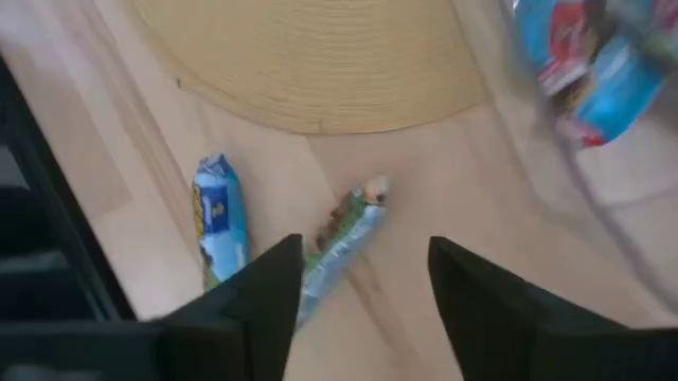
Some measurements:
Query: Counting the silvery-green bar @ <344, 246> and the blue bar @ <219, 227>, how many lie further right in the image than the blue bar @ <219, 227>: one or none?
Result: one
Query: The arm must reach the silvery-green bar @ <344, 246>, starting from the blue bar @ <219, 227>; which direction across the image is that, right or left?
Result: right
